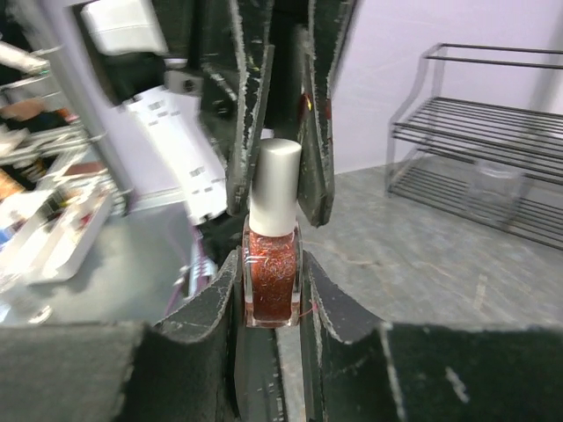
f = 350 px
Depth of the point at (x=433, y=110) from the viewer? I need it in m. The depth is 0.760 meters.
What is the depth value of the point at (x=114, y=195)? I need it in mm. About 805 millimeters.
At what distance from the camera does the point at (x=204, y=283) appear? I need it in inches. Depth: 23.6 inches.
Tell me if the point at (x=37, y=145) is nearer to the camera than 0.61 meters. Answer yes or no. no
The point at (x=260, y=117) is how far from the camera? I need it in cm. Approximately 10.1 centimeters.
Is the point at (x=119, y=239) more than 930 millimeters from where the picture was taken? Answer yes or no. no
